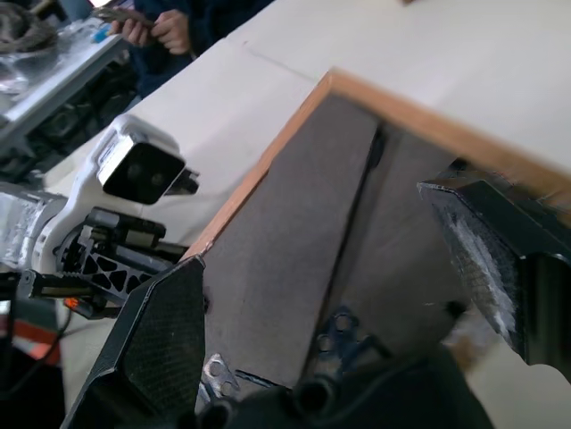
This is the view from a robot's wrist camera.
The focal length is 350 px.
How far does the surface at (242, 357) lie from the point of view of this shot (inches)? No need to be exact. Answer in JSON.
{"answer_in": 6}
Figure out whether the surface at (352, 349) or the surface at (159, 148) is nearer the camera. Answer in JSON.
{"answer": "surface at (352, 349)"}
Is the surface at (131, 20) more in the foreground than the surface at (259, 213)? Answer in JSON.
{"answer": false}
